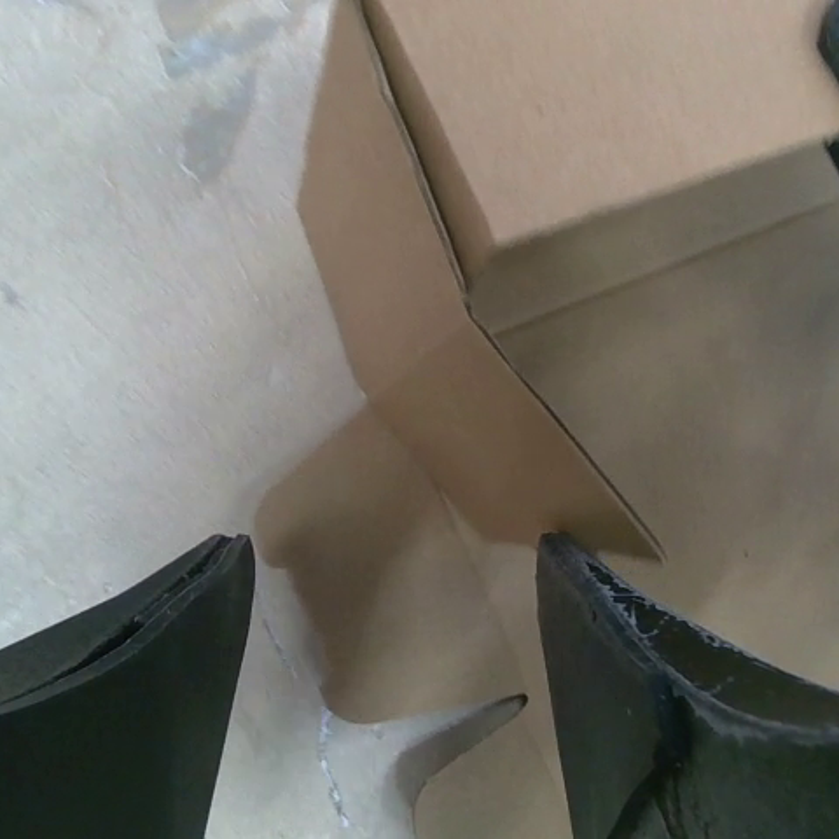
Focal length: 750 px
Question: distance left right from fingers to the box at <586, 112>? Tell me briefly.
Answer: 3.0 cm to the right or so.

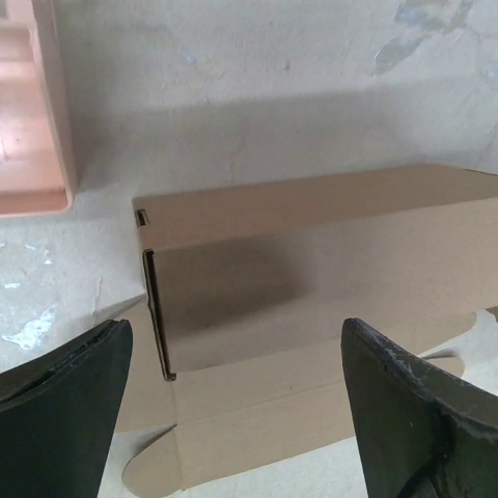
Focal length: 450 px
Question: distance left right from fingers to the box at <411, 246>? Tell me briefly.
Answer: 6.7 cm to the right or so.

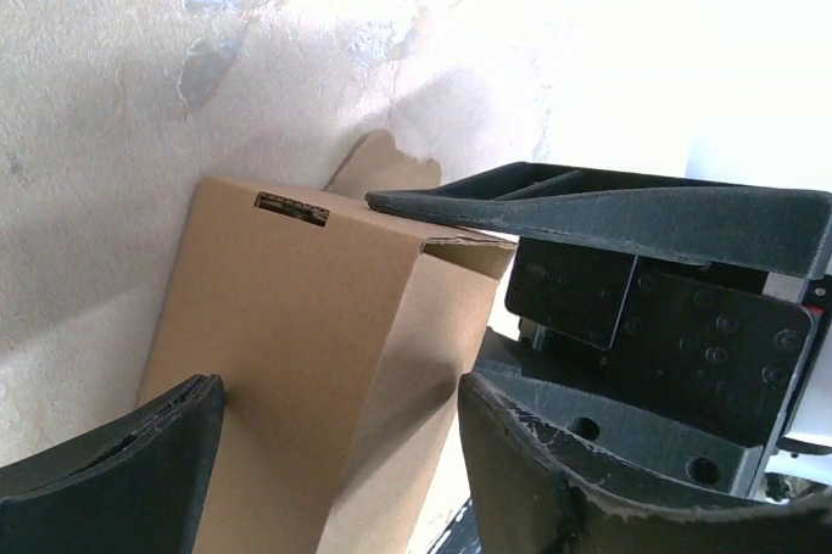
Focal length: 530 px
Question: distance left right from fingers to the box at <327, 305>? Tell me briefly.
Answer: 0.2 cm to the left or so.

